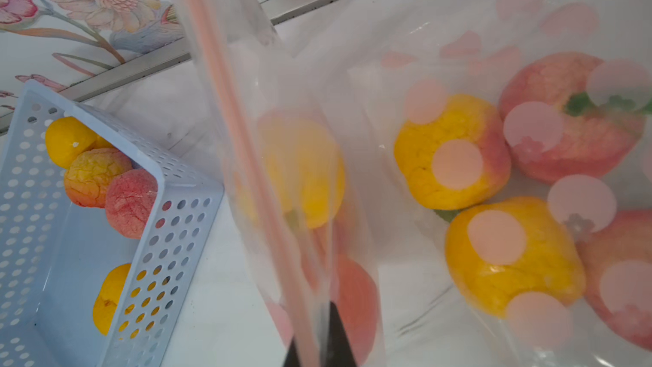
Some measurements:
If the gripper must avoid moving toward the yellow fruit at [548, 269], should it shift right or left in the camera image?
Answer:
left
Pushing it toward the image centre, which direction does the peach-coloured fruit at [602, 134] go: right or left?
Answer:
left
Is the horizontal gap from the peach-coloured fruit at [602, 134] to the right edge bigger than half the image width?
Answer:
no
When handing tools across in bottom-to-top image order, which of the yellow fruit at [548, 269] or the peach-coloured fruit at [602, 134] passes over first?
Answer:
the yellow fruit
